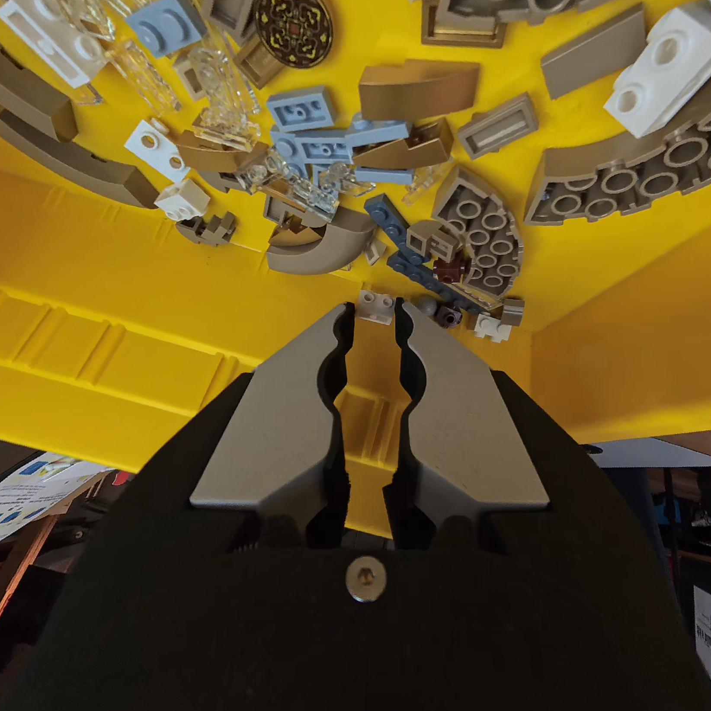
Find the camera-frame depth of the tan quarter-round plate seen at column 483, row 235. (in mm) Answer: ~101 millimetres
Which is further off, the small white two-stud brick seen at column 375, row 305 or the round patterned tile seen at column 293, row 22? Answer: The small white two-stud brick
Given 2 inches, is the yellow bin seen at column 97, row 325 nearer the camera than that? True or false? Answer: False
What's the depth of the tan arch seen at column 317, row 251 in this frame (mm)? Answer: ~128 millimetres
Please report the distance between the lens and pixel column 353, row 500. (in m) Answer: ~0.140 metres
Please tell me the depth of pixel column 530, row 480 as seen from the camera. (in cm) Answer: ~6.7 centimetres
